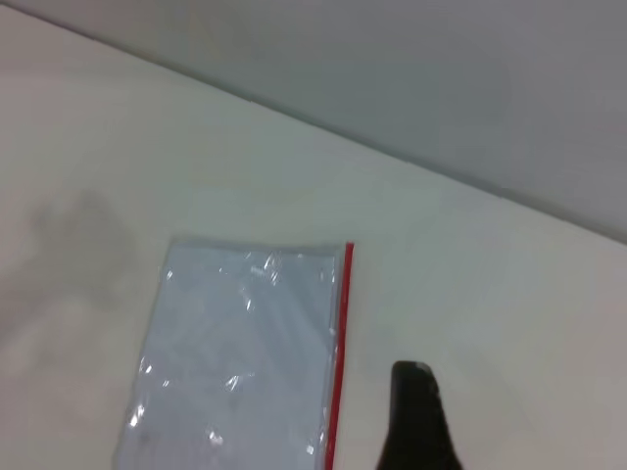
<question>Checking: how far is the spot at (41, 441) from my camera right now (m)? Reply in plain English.</question>
<answer>The distance between the lens and the spot at (41, 441) is 0.658 m.</answer>
<question>What's the front-to-back distance from the spot at (486, 385) to the spot at (143, 210), relative to the camera (m)? Reply in plain English.</question>
<answer>Depth-wise, the spot at (143, 210) exceeds the spot at (486, 385) by 0.109 m.</answer>
<question>How far back from the lens is the spot at (82, 213) (m)? Reply in plain English.</question>
<answer>The picture puts the spot at (82, 213) at a depth of 0.769 m.</answer>
<question>What's the distance between the spot at (269, 48) and the spot at (41, 441) (m)? Reply in plain English.</question>
<answer>The spot at (269, 48) and the spot at (41, 441) are 0.505 m apart.</answer>
<question>Checking: how far is the spot at (269, 48) from my camera right now (m)? Reply in plain English.</question>
<answer>Looking through the camera, the spot at (269, 48) is about 0.681 m away.</answer>
<question>For this image, determine the depth of the spot at (313, 387). [m] Reply in plain English.</question>
<answer>The spot at (313, 387) has a depth from the camera of 0.666 m.</answer>
